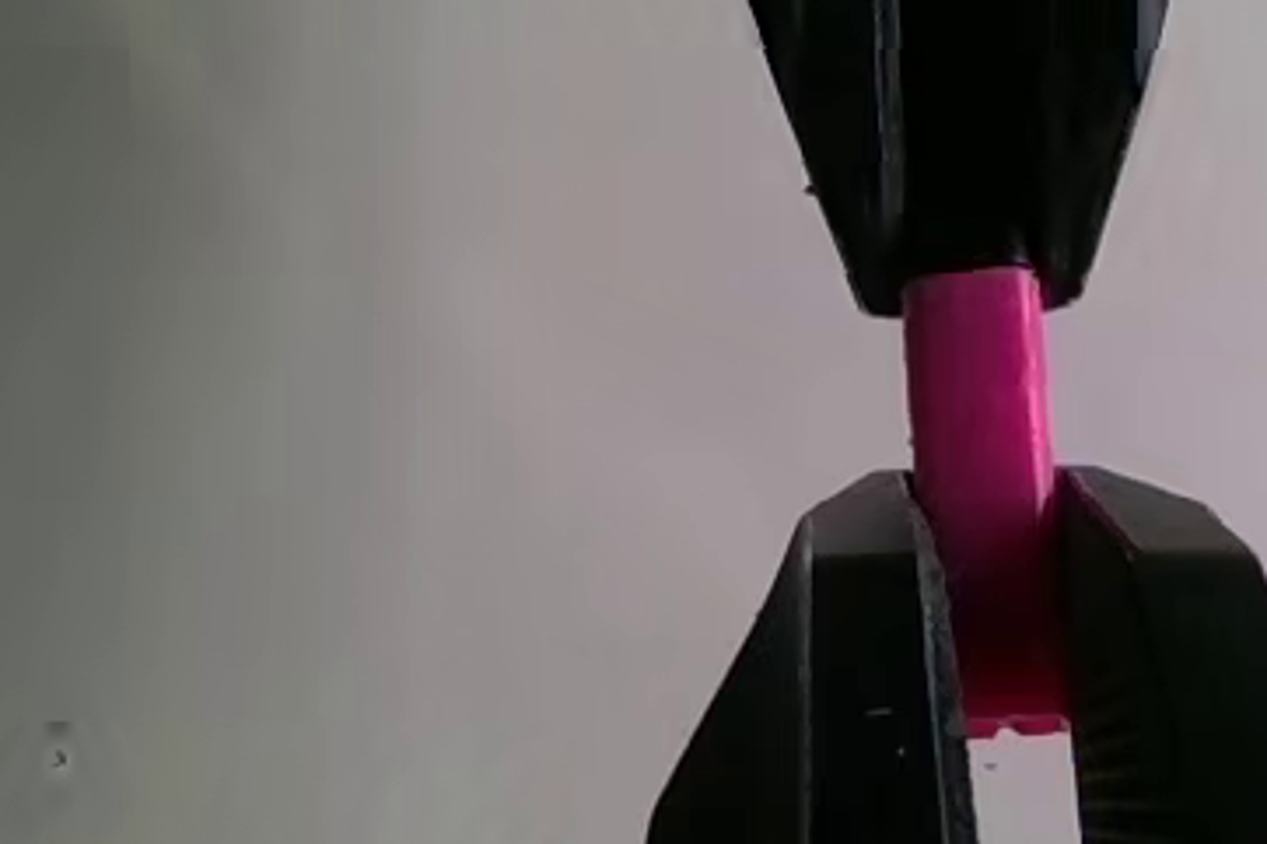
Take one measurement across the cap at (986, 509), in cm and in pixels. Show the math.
Real size ≈ 3.1 cm
Edges: (970, 272), (1002, 726)
Size in the image = √((1002 - 970)² + (726 - 272)²) = 455 px
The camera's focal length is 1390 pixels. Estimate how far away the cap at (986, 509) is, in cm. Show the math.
Distance = focal length × real size / size in the image = 1390 × 3.1 / 455 = 9.5 cm
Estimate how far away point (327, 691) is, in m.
0.16
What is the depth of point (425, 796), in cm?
16.2
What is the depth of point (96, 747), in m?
0.15
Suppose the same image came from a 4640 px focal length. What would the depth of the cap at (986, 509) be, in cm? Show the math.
Distance = focal length × real size / size in the image = 4640 × 3.1 / 455 = 31.6 cm
